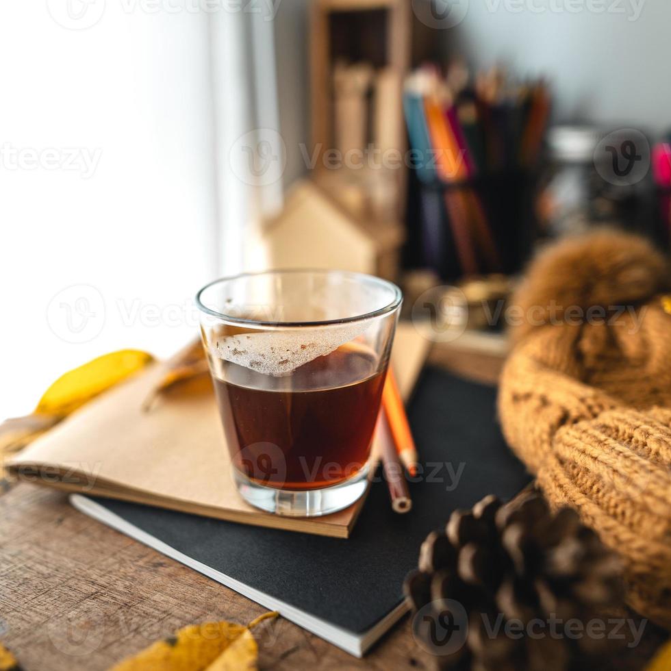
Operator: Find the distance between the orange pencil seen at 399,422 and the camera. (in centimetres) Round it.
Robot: From the viewpoint of this photo, the orange pencil seen at 399,422 is 38 centimetres away.
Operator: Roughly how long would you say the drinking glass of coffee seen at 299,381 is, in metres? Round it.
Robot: Along its longest axis, the drinking glass of coffee seen at 299,381 measures 0.09 metres.
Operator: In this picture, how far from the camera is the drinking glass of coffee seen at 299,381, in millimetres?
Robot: The drinking glass of coffee seen at 299,381 lies at roughly 319 millimetres from the camera.
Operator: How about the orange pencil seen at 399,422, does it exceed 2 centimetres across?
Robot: Nope.
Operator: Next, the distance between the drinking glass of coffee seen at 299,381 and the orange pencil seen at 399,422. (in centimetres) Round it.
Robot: The drinking glass of coffee seen at 299,381 and the orange pencil seen at 399,422 are 8 centimetres apart.
